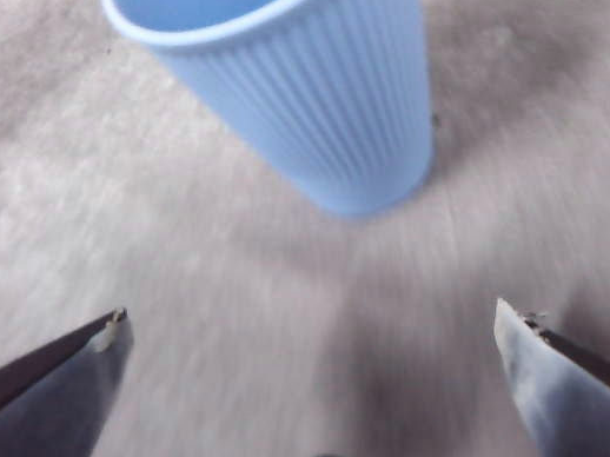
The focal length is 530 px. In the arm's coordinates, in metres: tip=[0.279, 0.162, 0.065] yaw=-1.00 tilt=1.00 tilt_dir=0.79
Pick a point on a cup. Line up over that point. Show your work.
Cup: pixel (285, 70)
Going straight down, the gripper lands at: (368, 383)
Offset right in the image ≈ 0.006 m (as if seen from straight overhead; perspective puts the point's pixel left of the landing spot)
Offset up in the image ≈ 0.046 m
Image right, in the arm's axes = (cos(yaw), sin(yaw)) = (cos(-1.00), sin(-1.00)) = (0.540, -0.841)
Image up, in the arm's axes = (-sin(yaw), cos(yaw)) = (0.841, 0.540)
Move = offset right × image right + offset up × image up = 0.006 × (0.540, -0.841) + 0.046 × (0.841, 0.540) = (0.042, 0.020) m
Target = tip + move = (0.279, 0.162) + (0.042, 0.020) = (0.321, 0.182) m
Distance to move = √(0.042² + 0.020²) = 0.047 m
Already lined up (within 0.02 m)? 0.047 ≥ 0.02, so no
